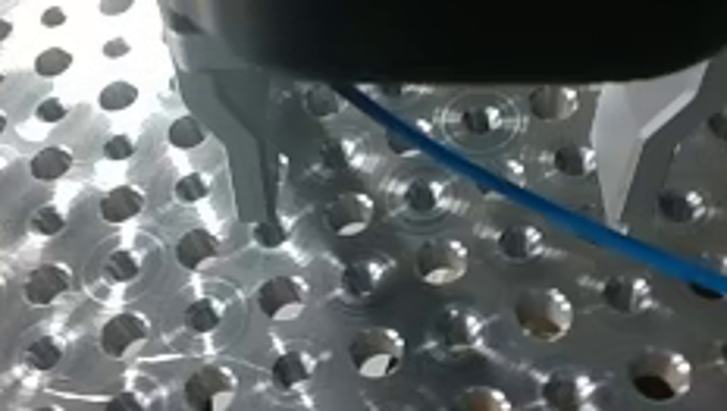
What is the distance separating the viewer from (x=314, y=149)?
18.5 cm

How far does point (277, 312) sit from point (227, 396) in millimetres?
18

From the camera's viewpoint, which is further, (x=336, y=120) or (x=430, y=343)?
(x=336, y=120)

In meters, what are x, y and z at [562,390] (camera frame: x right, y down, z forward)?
(0.031, 0.029, 0.152)

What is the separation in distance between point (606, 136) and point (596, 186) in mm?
15

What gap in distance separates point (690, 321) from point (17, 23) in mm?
159

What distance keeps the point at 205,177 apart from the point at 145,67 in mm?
34

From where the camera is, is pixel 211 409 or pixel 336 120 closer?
pixel 211 409

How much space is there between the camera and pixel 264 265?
173 millimetres

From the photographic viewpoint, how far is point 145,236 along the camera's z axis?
18.1 cm

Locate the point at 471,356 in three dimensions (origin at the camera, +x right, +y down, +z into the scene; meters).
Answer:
(0.018, 0.025, 0.157)

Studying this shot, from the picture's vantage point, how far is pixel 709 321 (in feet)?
0.506

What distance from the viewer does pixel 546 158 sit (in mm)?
176

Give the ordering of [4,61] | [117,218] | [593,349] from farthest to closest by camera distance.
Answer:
[4,61] → [117,218] → [593,349]

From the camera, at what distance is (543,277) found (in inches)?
6.41

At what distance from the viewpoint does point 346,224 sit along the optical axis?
0.574 feet

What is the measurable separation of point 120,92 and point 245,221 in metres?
0.053

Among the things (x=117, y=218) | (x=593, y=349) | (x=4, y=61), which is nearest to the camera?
(x=593, y=349)

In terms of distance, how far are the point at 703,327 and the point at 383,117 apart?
0.068m

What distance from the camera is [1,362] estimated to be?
0.170 meters

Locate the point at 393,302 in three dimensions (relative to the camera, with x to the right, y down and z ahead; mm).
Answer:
(5, 17, 165)

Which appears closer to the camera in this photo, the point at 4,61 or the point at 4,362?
the point at 4,362

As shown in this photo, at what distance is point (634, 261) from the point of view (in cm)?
16.2
